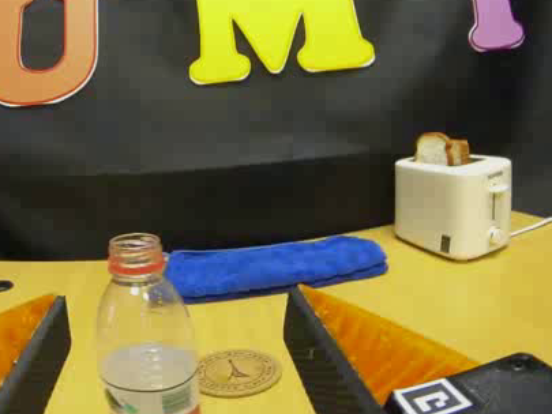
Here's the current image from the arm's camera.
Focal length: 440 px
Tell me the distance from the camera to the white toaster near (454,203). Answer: Roughly 59.7 centimeters from the viewpoint.
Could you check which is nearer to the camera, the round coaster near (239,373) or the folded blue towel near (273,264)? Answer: The round coaster is the nearer one.
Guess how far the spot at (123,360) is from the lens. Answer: The camera is 21.2 centimeters from the spot at (123,360).
